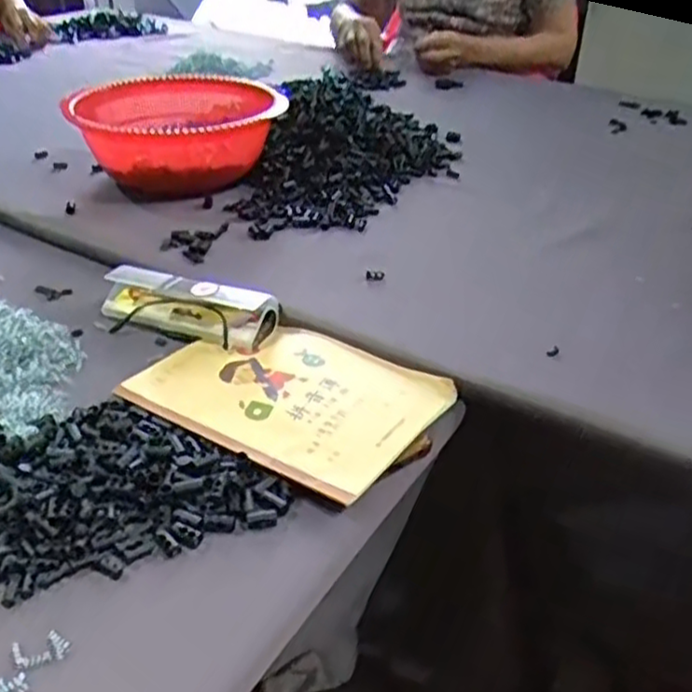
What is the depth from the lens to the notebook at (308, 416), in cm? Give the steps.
Opposite edges: (116, 388), (457, 398)
True size across the line of sight ≈ 24.6 cm
Size in pixels = sqrt((457 - 116)^2 + (398 - 388)^2) = 341 px
Focal length ≈ 730 px
Depth = focal length * true size / size in pixels = 730 * 24.6 / 341 = 52.7 cm
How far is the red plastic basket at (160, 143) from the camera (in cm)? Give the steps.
Opposite edges: (61, 113), (288, 101)
True size across the line of sight ≈ 26.9 cm
Size in pixels = sqrt((288 - 61)^2 + (113 - 101)^2) = 227 px
Depth = focal length * true size / size in pixels = 730 * 26.9 / 227 = 86.5 cm
